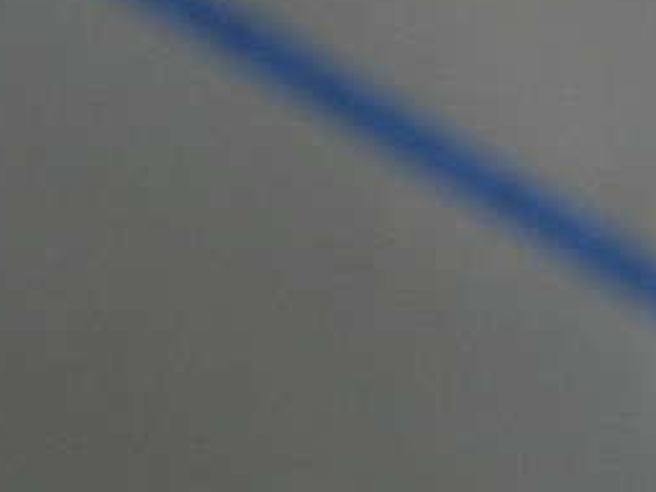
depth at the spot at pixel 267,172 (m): 0.229
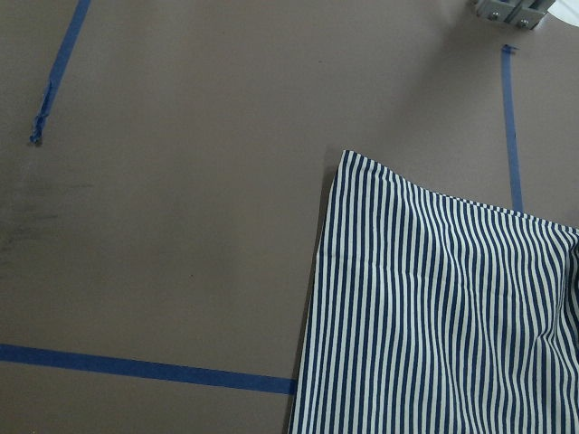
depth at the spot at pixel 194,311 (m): 0.292
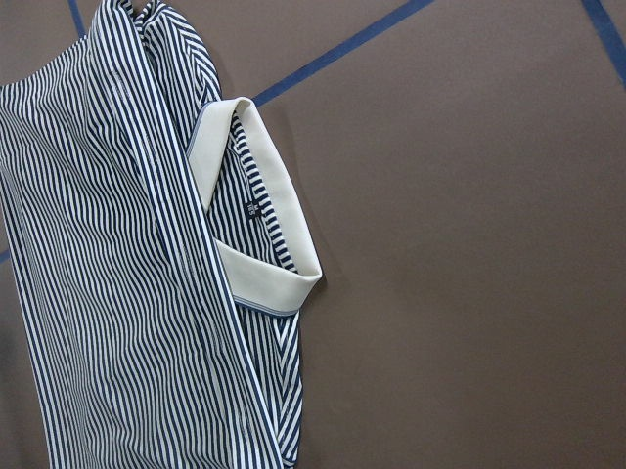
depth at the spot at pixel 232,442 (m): 0.366
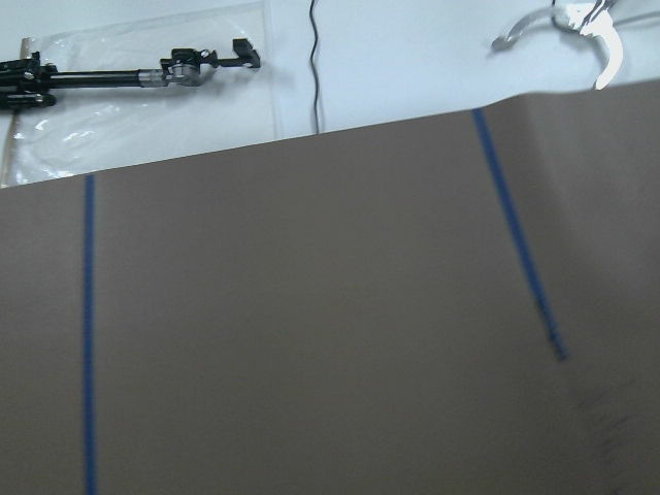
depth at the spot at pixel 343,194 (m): 0.463
